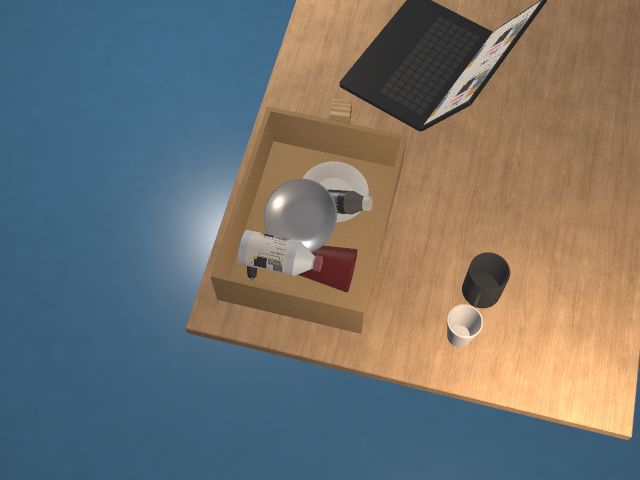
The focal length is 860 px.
In this image, the depth of the bowl at column 301, row 213 is roughly 1.72 m.
Of the bottle at column 276, row 254 and the surface at column 211, row 233, the shallower in depth is the bottle at column 276, row 254.
The depth of the surface at column 338, row 35 is 2.03 m.
The vector from the bowl at column 301, row 213 to the bottle at column 276, row 254 has a length of 0.14 m.
Between the cube at column 340, row 110 and the surface at column 181, row 285, the greater distance from the camera belongs to the surface at column 181, row 285.
The depth of the surface at column 249, row 224 is 1.81 m.
